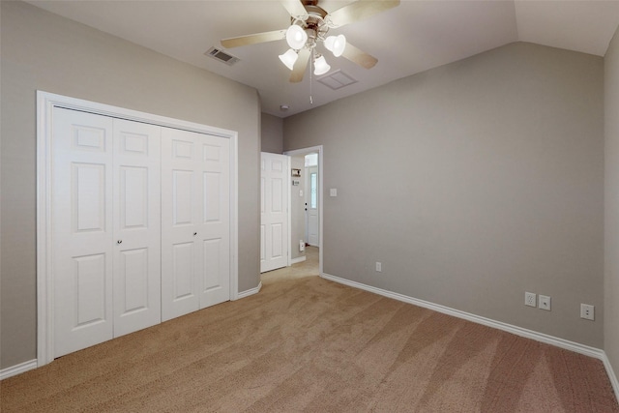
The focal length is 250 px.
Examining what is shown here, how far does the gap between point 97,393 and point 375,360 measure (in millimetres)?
1973

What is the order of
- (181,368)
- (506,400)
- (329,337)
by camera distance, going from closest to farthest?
(506,400), (181,368), (329,337)

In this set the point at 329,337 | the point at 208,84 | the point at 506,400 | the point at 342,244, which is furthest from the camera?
the point at 342,244

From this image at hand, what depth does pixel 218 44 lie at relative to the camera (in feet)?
7.99

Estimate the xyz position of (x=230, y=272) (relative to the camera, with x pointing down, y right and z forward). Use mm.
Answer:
(834, -1000, 3215)

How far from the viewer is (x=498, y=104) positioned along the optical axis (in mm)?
2473

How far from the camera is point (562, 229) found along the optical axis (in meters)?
2.19

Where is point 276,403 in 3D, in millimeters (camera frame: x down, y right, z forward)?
(1239, -210, 1592)

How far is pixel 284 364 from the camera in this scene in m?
1.97

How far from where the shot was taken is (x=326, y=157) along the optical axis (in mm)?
3986

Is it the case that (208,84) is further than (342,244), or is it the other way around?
(342,244)

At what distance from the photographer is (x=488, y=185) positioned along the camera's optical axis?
100 inches

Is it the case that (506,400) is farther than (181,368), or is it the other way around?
(181,368)

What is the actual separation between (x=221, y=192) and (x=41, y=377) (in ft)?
6.89

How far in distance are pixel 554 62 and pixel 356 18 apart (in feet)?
6.35

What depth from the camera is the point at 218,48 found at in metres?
2.50

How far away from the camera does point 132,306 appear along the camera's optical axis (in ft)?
8.07

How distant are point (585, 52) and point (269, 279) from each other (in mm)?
4236

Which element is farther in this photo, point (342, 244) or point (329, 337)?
point (342, 244)

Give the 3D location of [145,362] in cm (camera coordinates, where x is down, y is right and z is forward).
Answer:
(123, -130, 201)

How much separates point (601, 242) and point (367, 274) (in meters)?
2.26

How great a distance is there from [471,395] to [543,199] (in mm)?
1756

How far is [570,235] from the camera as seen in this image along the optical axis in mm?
2154
